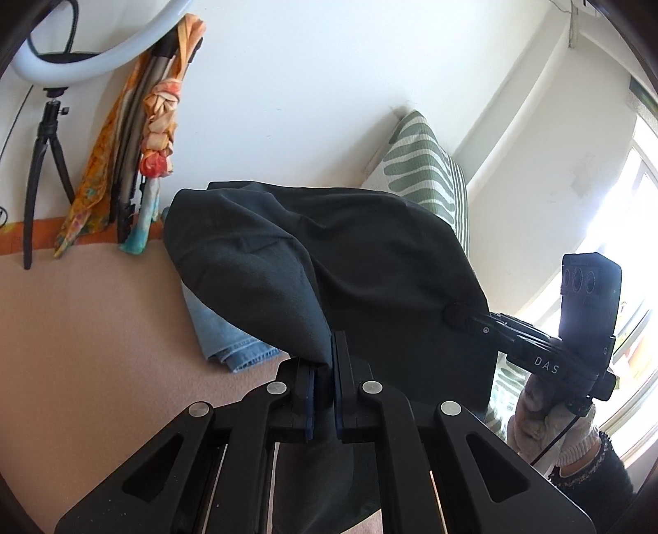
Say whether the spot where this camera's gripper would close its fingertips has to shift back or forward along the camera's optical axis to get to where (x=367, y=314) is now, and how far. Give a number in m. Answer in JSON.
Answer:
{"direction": "forward", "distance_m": 0.048}

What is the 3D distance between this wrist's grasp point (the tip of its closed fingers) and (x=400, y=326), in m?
0.076

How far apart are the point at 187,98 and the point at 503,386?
44.09 inches

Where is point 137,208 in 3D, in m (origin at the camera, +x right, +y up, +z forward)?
(-0.272, 0.093, 0.285)

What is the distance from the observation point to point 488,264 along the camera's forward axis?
1.145 m

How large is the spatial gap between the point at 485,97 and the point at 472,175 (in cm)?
37.1

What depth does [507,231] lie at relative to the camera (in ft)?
3.493

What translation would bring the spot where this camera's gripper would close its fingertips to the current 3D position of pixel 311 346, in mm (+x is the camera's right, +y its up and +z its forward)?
(-5, 5, -31)

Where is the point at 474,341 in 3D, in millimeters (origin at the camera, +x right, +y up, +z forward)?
(128, -59, 183)

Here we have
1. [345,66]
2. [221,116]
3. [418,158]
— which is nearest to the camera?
[221,116]

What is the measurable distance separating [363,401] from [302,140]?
0.507 m

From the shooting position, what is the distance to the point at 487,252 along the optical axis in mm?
1150

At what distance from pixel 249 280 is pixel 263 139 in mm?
403

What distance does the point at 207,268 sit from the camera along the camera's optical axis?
0.108 meters

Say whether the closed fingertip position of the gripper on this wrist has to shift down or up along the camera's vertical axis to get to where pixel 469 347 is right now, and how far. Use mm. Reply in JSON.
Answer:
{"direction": "down", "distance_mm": 29}

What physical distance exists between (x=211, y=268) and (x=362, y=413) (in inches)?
3.44

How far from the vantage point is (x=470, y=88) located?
2.021 ft

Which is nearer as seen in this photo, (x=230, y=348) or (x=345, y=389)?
(x=345, y=389)

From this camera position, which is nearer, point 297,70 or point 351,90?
point 297,70

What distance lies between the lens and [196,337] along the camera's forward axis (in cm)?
26.3

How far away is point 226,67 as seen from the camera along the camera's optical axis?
263mm

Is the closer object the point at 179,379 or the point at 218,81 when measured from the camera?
the point at 179,379

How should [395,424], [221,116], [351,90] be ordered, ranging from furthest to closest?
[351,90]
[221,116]
[395,424]

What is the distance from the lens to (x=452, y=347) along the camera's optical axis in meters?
0.181

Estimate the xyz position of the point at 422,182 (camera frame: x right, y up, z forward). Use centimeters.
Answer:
(24.0, 22.0, 56.0)

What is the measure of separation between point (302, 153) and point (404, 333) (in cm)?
44.7

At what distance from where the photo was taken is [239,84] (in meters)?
0.300
